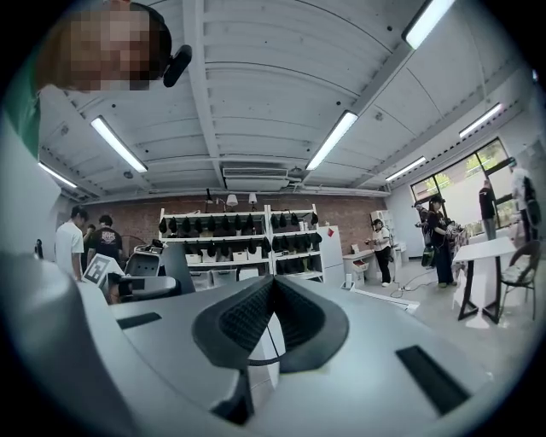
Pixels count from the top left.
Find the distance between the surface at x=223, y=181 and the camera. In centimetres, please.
approx. 298 centimetres
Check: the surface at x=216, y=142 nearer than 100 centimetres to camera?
no
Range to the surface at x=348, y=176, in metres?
approx. 3.63 metres
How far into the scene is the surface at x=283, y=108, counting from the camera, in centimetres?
approx. 155 centimetres
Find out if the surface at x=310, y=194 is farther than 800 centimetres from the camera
no
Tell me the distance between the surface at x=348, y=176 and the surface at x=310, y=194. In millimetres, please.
approx. 1392 millimetres
